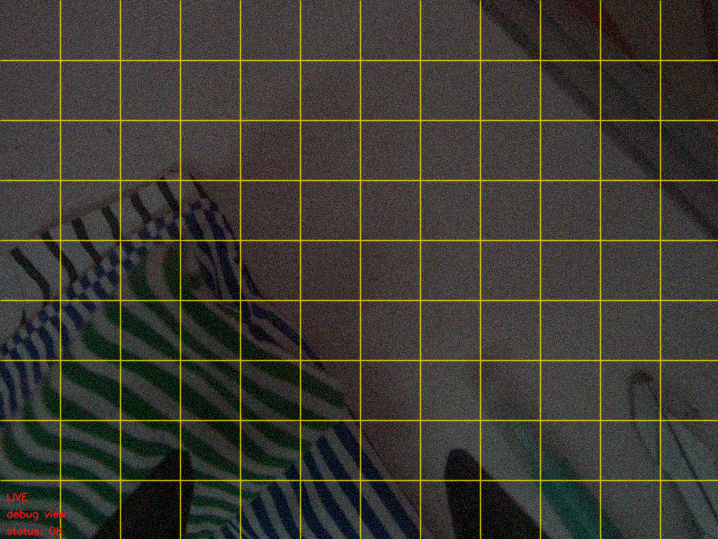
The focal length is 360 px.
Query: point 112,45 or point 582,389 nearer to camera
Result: Point 582,389
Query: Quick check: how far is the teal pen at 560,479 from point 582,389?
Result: 36 mm
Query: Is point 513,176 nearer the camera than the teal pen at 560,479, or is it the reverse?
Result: The teal pen at 560,479
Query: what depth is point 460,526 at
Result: 95 mm
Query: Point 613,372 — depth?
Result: 164 mm
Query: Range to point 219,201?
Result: 192 mm
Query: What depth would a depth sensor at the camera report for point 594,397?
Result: 163 mm
